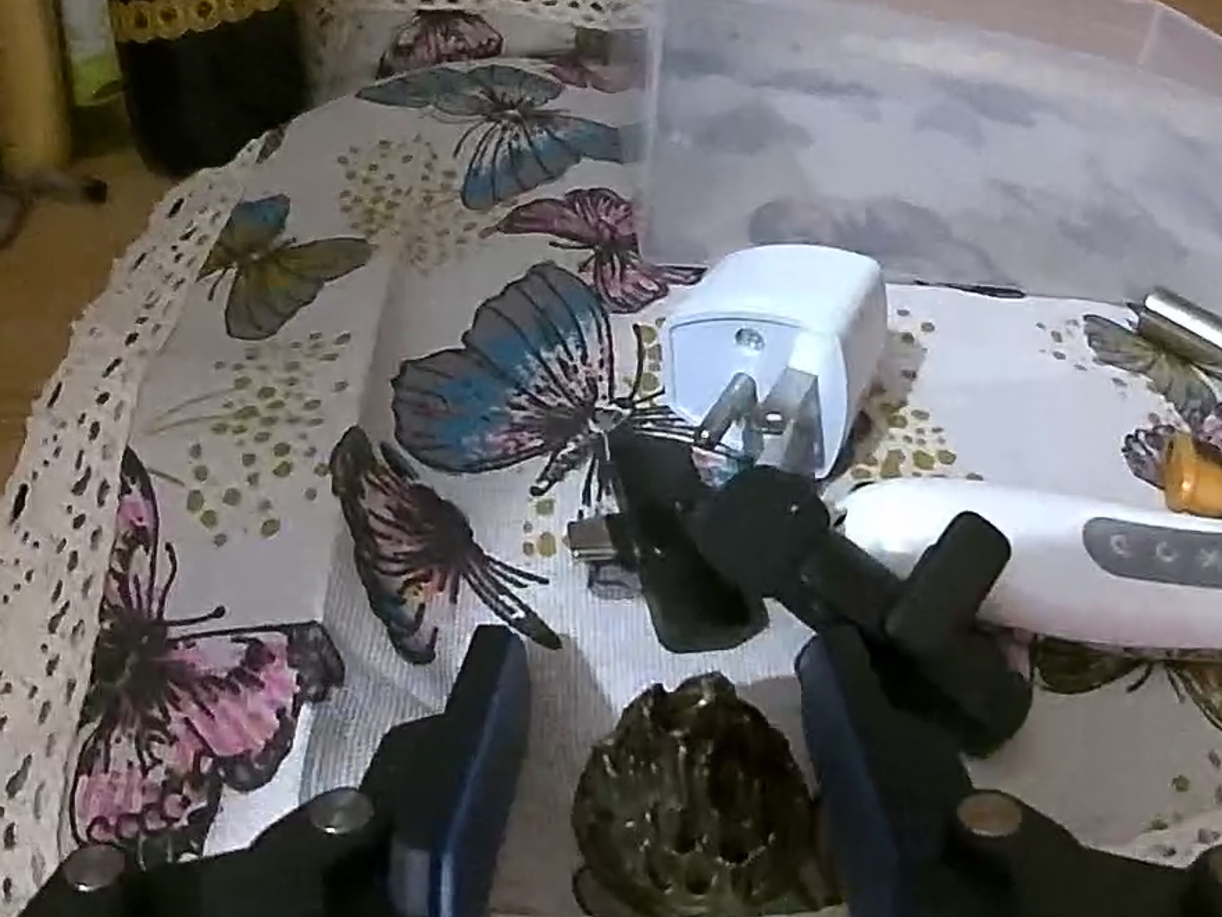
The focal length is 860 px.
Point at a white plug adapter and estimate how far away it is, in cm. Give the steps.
Pixel: (781, 360)
Edges: (737, 450), (803, 245)
Apparent size = sqrt((803 - 737)^2 + (450 - 245)^2) = 215 px
Real size ≈ 4.1 cm
Depth = focal length * real size / apparent size = 860 * 4.1 / 215 = 16.4 cm
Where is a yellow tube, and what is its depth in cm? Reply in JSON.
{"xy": [17, 47], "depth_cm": 21.2}
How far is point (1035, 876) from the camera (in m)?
0.07
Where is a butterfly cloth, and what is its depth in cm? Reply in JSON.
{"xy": [253, 430], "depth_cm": 14.6}
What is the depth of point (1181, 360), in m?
0.21
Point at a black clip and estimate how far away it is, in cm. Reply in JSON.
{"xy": [808, 568], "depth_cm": 12.6}
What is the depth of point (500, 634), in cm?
11.6
